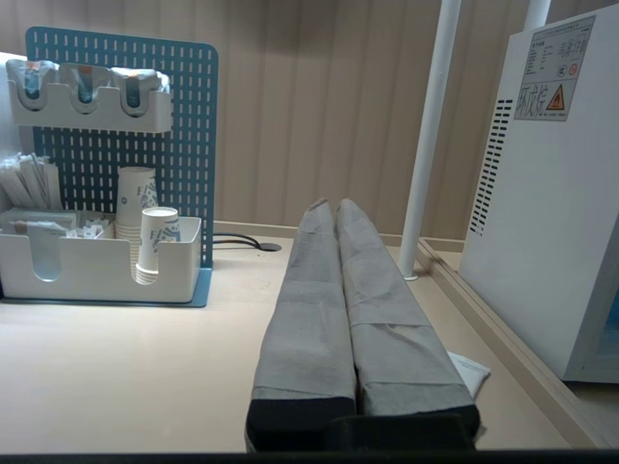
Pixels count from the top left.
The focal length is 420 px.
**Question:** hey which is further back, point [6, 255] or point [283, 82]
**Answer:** That would be point [283, 82].

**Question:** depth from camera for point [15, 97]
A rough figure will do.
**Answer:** Maybe 0.57 meters.

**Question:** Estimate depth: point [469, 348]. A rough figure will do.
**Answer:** 0.61 meters or so.

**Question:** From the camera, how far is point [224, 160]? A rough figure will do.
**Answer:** 0.98 meters, roughly.

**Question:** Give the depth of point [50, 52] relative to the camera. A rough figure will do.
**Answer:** Roughly 0.64 meters from the viewpoint.

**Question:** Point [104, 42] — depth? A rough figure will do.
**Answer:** 0.65 meters.

